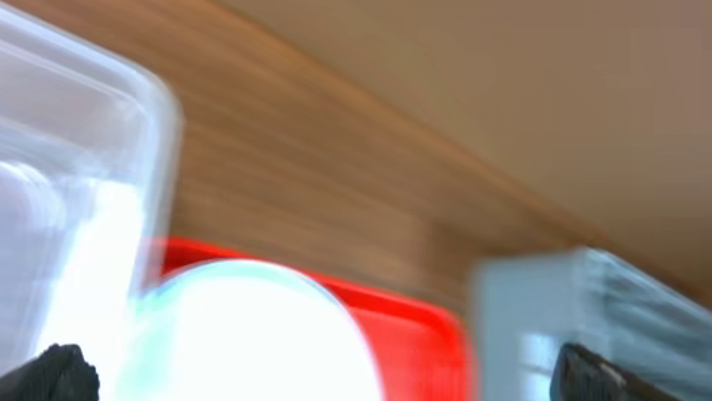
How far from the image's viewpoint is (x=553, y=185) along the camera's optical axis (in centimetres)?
56.0

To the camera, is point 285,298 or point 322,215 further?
point 322,215

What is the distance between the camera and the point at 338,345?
317 mm

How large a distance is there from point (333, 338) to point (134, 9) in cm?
24.9

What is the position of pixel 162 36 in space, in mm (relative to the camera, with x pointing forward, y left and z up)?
(306, 127, 108)

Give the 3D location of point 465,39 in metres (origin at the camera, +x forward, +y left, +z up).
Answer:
(0.363, -0.081, 0.121)

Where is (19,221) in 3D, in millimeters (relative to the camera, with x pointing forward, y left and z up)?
(225, 166, -11)

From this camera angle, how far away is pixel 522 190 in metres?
0.566

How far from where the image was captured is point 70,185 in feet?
0.787

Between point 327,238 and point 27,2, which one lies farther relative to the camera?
point 327,238

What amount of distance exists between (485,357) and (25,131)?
37.9cm

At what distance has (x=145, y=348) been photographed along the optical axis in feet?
0.807

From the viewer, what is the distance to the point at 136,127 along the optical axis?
18.4 cm

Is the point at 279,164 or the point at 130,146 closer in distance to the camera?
the point at 130,146

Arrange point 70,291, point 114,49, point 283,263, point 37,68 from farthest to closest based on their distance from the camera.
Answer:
point 283,263 → point 114,49 → point 70,291 → point 37,68

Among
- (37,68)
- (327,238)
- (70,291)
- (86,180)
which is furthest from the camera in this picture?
(327,238)

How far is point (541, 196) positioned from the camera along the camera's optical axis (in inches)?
23.08

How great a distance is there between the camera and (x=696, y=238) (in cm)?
66.5

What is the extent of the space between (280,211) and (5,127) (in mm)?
169

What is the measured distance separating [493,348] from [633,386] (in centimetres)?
36.7

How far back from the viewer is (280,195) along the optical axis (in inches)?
13.30

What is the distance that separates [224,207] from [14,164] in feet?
0.388

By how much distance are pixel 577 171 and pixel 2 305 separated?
522mm
